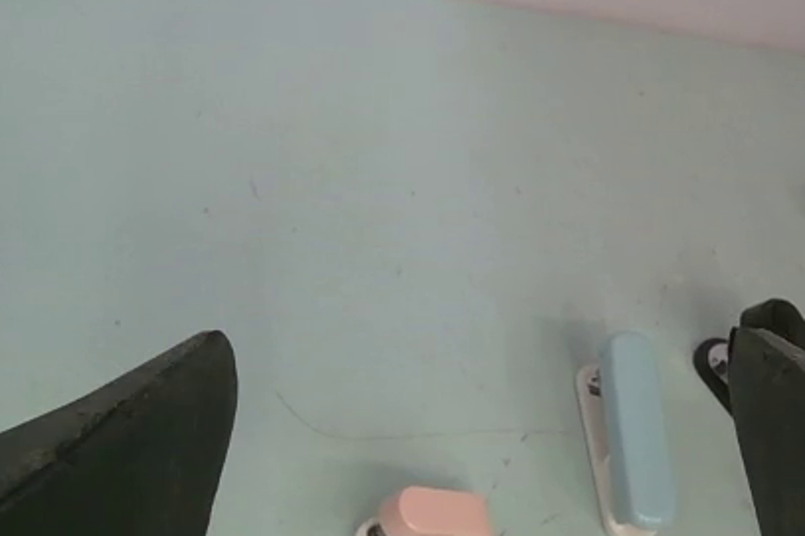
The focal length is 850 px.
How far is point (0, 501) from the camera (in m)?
0.078
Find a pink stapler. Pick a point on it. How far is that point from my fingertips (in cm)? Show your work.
Where the fingertips would meet: pixel (479, 346), depth ≈ 14.9 cm
Pink stapler: pixel (430, 529), depth ≈ 38.1 cm
Ahead = object depth − fingertip depth = 38.1 − 14.9 = 23.2 cm
Right of the fingertips ≈ -2.5 cm
Down from the fingertips ≈ 11.0 cm
Distance = √(ahead² + right² + down²) = √(23.2² + (-2.5)² + 11.0²) = 25.8 cm
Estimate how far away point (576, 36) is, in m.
0.718
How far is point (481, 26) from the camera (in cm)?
69.3
